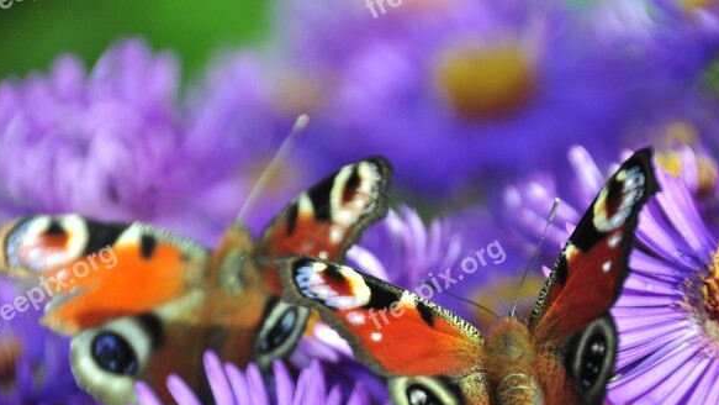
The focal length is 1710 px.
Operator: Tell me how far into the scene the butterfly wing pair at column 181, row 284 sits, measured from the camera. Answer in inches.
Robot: Maybe 9.1 inches.
